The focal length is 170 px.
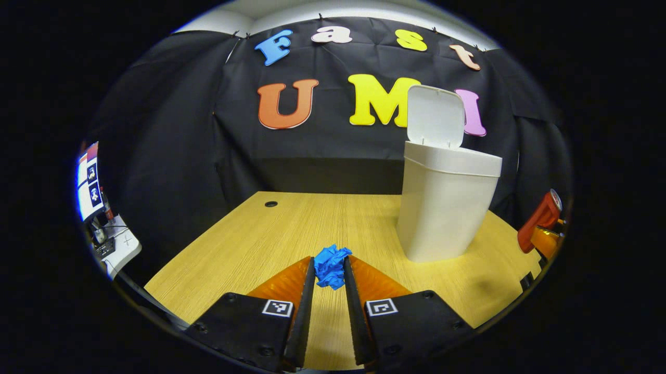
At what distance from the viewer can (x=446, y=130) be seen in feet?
1.07

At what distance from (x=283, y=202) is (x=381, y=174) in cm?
40.9

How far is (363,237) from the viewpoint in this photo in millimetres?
401

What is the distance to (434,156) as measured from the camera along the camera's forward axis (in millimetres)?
208

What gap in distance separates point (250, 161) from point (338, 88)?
0.50 meters

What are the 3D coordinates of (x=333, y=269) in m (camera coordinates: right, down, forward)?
(0.001, 0.078, 0.129)

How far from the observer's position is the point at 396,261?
303 mm

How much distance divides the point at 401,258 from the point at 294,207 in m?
0.40

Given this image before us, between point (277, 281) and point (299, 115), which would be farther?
point (299, 115)

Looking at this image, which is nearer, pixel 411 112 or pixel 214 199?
pixel 411 112

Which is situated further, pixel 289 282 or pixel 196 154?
pixel 196 154

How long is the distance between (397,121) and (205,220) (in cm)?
102.5

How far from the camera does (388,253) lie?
1.093 feet

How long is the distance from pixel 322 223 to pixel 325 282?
1.150ft

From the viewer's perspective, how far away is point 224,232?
401mm

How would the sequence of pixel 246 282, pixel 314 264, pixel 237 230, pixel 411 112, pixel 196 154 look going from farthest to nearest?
1. pixel 196 154
2. pixel 237 230
3. pixel 411 112
4. pixel 246 282
5. pixel 314 264

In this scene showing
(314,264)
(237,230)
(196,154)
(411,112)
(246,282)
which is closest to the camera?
(314,264)

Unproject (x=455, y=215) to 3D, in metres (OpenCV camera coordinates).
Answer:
(0.215, 0.051, 0.231)

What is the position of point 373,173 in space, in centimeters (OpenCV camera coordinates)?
(16.8, -7.5, 65.7)

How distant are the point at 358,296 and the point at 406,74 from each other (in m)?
0.81

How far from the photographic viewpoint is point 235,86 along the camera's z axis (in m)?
0.51

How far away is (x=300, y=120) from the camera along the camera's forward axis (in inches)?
23.08

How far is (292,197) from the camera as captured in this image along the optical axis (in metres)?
0.66
